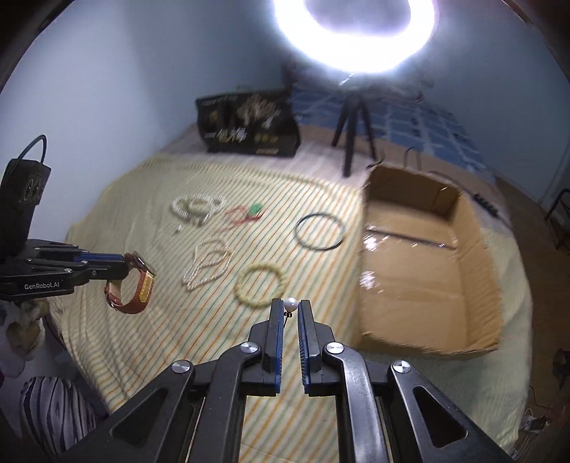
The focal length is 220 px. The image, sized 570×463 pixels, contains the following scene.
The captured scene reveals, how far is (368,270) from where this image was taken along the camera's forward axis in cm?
25.5

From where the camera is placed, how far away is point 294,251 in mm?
286

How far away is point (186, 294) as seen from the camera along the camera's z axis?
0.255 metres

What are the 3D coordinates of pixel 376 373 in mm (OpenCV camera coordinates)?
(32, 45, 64)

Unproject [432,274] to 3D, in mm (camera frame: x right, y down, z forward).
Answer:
(193, 36, 243)

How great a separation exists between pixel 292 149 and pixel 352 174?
0.138 meters

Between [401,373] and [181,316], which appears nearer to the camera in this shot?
[401,373]

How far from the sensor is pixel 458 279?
0.766 ft

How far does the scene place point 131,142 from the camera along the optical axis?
0.454 meters

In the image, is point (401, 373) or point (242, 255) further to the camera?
point (242, 255)

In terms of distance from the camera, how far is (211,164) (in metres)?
0.446

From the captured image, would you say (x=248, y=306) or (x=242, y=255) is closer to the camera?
(x=248, y=306)

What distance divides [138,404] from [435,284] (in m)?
0.305

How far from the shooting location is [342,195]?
35.0 centimetres

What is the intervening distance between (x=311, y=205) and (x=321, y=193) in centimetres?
3.3

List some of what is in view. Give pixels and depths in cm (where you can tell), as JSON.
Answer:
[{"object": "small black tripod", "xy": [351, 131], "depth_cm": 35.7}, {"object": "open cardboard box", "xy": [427, 270], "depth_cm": 24.8}, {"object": "yellowish bead bracelet", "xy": [259, 285]}, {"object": "bright ring light", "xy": [356, 32]}, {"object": "dark bangle", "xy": [320, 232]}, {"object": "green charm", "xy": [256, 208], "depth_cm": 34.2}]

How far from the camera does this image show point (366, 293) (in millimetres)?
235

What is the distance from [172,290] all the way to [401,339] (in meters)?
0.285
